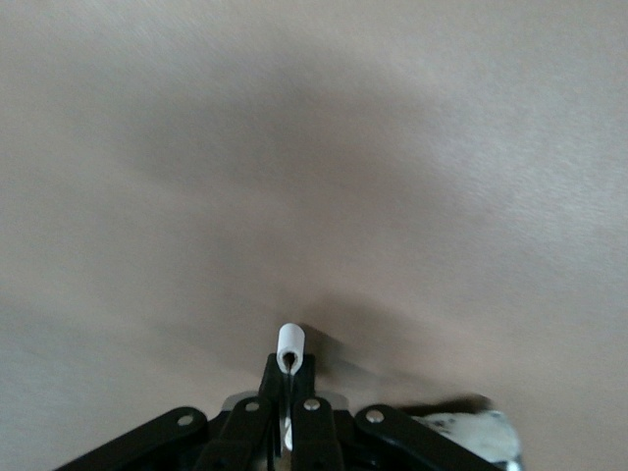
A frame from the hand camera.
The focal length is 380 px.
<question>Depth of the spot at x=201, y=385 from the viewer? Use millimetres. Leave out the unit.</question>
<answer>167</answer>
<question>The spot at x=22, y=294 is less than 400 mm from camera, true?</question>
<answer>Yes.</answer>
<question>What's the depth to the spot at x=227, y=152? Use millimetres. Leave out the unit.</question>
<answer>141</answer>
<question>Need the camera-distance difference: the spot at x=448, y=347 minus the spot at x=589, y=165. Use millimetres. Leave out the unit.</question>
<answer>22</answer>
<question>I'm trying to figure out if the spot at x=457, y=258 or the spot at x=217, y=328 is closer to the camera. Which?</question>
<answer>spot at x=457, y=258</answer>
